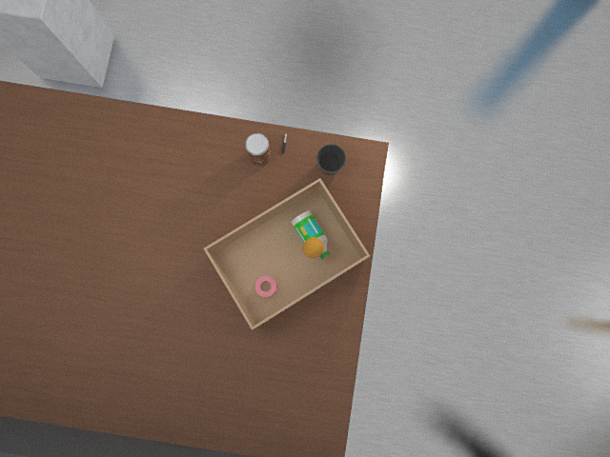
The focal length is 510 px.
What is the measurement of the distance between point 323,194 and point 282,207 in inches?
5.07

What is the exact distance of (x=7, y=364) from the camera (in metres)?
1.473

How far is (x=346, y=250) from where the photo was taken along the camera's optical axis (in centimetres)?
153.0

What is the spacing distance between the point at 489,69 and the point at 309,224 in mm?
1448

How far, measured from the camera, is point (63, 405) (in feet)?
4.781

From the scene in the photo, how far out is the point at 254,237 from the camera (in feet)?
5.030

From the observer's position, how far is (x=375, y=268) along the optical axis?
223.7 cm

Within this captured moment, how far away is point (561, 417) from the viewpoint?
2.149 meters

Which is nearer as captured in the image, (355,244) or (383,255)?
(355,244)

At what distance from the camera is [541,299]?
2.224 m

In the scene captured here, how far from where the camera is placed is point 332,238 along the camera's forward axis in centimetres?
153.5

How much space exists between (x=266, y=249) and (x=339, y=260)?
0.726ft

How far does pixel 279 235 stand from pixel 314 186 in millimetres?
190

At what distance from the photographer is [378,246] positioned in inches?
88.69

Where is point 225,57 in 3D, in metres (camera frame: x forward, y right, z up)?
(2.381, -0.370, 0.795)

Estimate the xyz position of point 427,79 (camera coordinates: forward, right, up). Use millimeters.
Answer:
(2375, 570, 695)

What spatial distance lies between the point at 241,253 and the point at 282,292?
0.169m

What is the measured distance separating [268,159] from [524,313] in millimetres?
1387

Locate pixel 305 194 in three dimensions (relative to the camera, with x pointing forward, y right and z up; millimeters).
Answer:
(1504, 1, 99)
